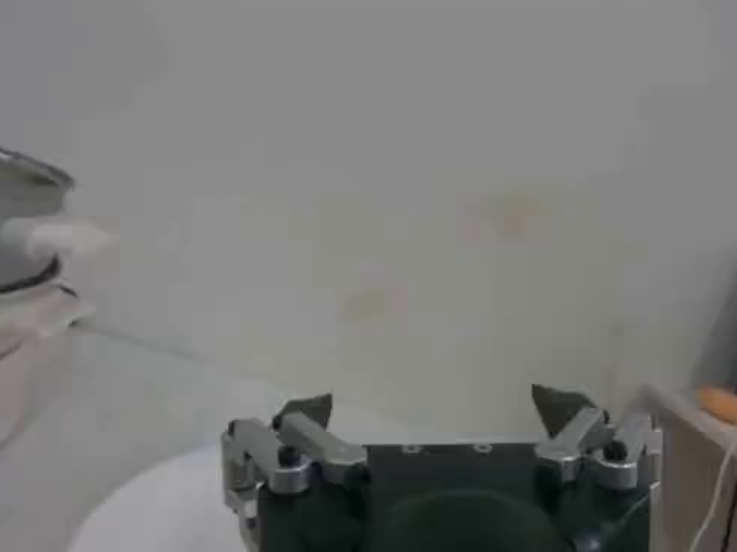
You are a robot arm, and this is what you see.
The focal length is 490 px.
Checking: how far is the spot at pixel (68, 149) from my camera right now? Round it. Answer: Around 65 cm.
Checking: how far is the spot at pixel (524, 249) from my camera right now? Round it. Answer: Around 64 cm.
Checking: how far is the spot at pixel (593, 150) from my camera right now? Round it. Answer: Around 62 cm.
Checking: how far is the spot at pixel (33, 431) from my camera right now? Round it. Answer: Around 45 cm.
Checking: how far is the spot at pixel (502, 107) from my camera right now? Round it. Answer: Around 61 cm.
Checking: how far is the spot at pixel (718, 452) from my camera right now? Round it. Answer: Around 51 cm.
